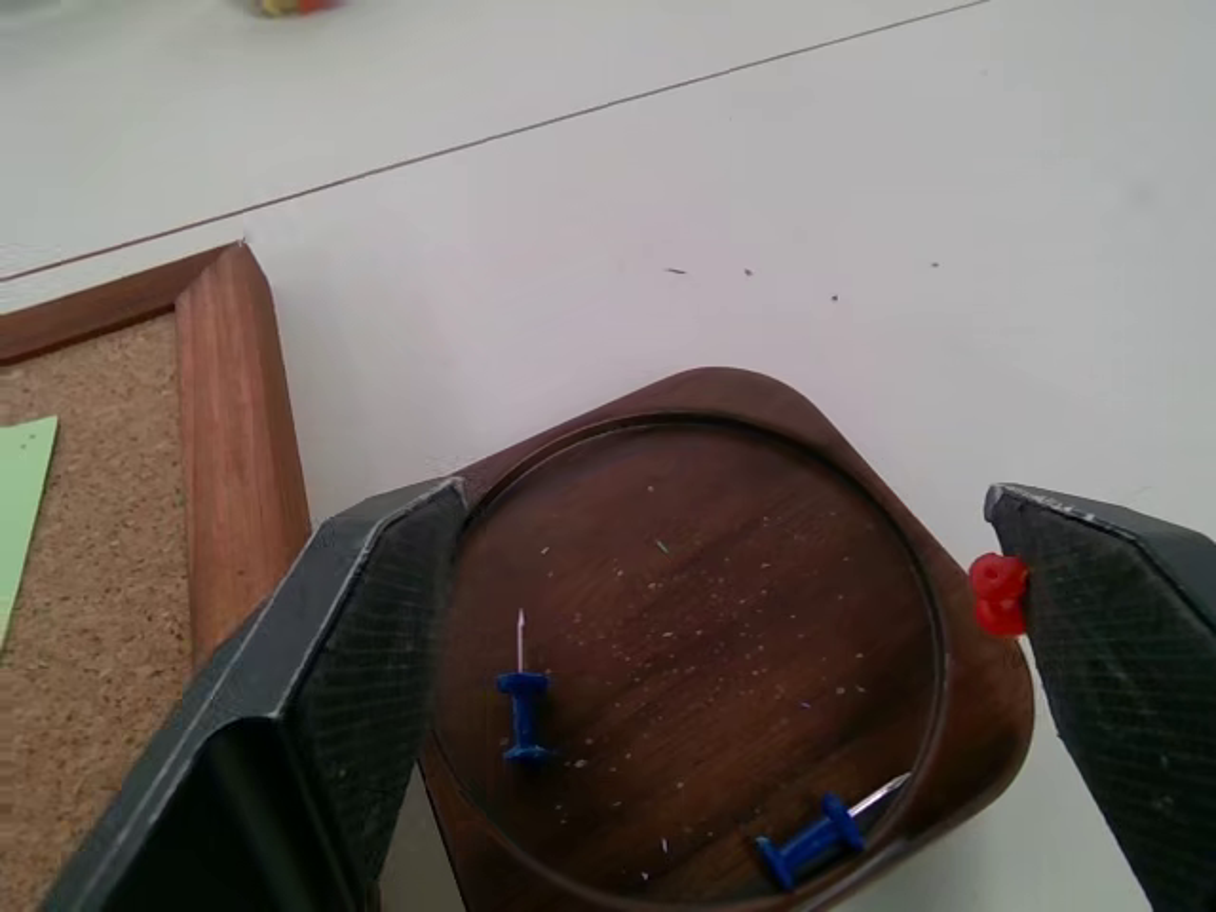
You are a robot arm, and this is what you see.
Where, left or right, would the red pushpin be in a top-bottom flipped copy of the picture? Right
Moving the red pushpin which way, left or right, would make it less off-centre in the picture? Left
